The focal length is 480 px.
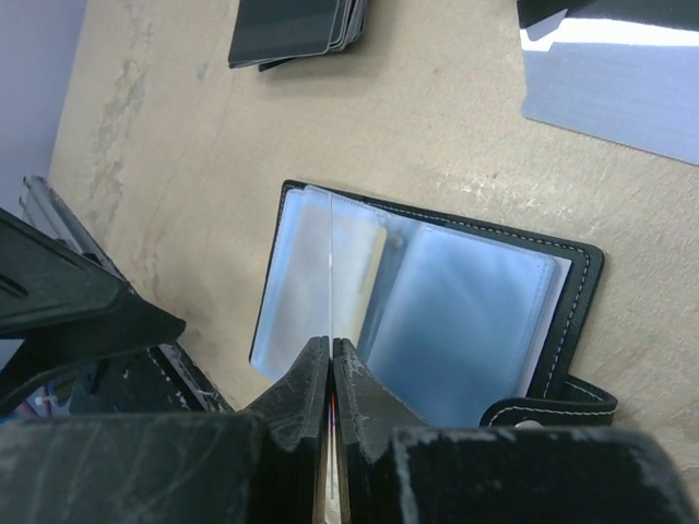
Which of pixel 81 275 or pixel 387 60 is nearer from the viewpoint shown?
pixel 81 275

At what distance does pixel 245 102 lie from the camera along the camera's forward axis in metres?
0.298

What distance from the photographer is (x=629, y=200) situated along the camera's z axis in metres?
0.147

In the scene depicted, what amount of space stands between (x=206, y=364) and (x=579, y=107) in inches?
9.69

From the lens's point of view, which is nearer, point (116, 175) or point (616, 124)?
point (616, 124)

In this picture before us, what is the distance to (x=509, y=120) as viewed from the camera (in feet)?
0.579

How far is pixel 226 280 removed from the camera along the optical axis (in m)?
0.292

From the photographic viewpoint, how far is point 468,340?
0.567ft

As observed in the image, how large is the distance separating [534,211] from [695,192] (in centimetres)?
4.6

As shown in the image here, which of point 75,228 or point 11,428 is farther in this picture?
point 75,228

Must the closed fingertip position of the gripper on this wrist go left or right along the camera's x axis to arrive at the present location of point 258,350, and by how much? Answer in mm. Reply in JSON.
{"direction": "left", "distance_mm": 43}

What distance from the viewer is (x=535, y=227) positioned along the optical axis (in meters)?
0.166

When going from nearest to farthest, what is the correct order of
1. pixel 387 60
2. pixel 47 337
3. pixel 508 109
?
pixel 508 109, pixel 387 60, pixel 47 337

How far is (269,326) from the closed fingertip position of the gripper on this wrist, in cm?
10.2

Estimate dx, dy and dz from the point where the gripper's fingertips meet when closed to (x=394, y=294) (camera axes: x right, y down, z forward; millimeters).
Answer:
(24, -15, 48)

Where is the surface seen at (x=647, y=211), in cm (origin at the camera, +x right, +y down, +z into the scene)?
(8.9, -1.5, 14.3)

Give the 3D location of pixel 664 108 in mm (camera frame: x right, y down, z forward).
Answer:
(94, -46, 143)

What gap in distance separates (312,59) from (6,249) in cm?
17.3

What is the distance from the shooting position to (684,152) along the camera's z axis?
0.138 m

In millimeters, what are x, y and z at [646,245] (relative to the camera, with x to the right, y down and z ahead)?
(88, -5, 142)

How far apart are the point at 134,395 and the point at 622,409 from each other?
0.331 m

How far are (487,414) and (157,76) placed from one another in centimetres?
37.7

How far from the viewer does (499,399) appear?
0.161 meters

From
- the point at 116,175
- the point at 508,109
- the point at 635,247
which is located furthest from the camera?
the point at 116,175

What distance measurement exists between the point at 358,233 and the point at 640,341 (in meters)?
0.110

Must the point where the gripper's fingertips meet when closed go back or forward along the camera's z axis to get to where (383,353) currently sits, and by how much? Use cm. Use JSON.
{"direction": "forward", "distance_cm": 4.8}

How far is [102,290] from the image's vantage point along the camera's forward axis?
18.3cm
